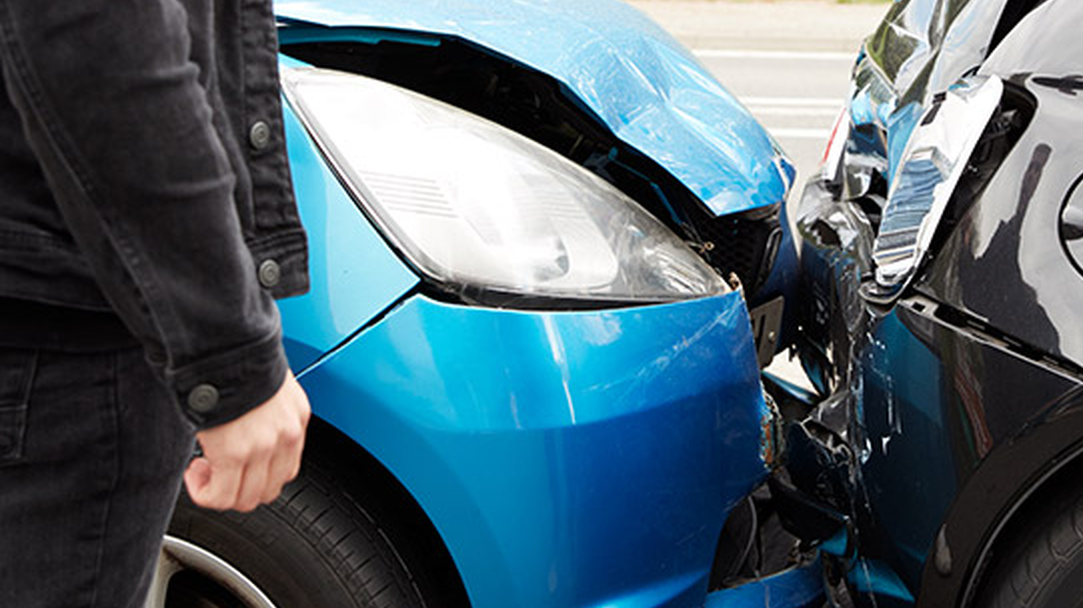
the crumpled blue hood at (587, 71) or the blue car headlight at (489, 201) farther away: The crumpled blue hood
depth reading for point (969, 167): 2.04 m
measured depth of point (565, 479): 2.01 m
